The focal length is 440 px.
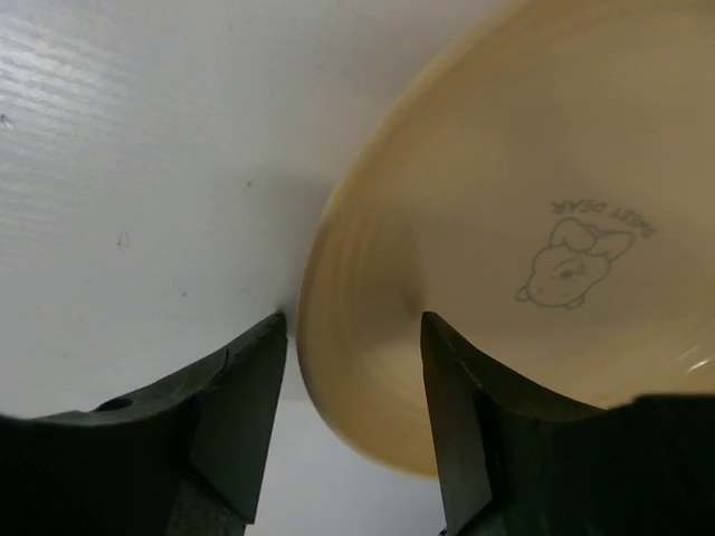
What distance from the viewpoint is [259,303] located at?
0.141 meters

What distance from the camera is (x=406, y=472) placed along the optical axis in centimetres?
16.6

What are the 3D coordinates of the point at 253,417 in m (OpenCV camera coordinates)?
(-0.027, 0.036, 0.104)

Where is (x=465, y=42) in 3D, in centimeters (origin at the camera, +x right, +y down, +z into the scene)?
(2.3, -5.3, 10.3)

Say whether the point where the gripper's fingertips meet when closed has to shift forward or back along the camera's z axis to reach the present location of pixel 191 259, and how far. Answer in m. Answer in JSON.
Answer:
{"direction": "back", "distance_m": 0.022}

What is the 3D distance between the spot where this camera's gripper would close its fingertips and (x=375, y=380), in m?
0.027

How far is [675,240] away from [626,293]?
25mm

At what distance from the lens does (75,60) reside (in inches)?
3.63

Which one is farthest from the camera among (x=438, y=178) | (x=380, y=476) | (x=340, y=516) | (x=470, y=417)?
(x=340, y=516)

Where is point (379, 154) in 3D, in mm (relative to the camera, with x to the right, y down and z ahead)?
(3, -29, 114)

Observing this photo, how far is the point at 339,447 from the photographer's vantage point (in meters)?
0.203

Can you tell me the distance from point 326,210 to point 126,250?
0.057 metres

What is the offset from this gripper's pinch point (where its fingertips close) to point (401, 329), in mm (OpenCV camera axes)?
(18, 4, 5)

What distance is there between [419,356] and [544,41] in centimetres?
10.9

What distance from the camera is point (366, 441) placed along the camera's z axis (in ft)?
0.512

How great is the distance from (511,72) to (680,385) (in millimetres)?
169

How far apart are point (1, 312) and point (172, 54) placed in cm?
9.3

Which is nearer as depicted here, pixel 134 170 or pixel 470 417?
pixel 470 417

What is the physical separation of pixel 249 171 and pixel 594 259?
4.66 inches

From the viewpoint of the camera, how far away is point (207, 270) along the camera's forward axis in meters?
0.130

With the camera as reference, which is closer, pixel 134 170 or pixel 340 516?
pixel 134 170

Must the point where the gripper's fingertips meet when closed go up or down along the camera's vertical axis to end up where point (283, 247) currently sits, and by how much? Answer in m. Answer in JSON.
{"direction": "up", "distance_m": 0.024}

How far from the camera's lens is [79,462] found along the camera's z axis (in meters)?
0.048

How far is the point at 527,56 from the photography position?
10.8 cm

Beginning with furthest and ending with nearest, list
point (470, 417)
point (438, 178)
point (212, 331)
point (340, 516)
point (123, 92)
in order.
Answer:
point (340, 516), point (212, 331), point (438, 178), point (123, 92), point (470, 417)

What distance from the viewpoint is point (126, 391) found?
15.5 centimetres

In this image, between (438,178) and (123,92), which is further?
(438,178)
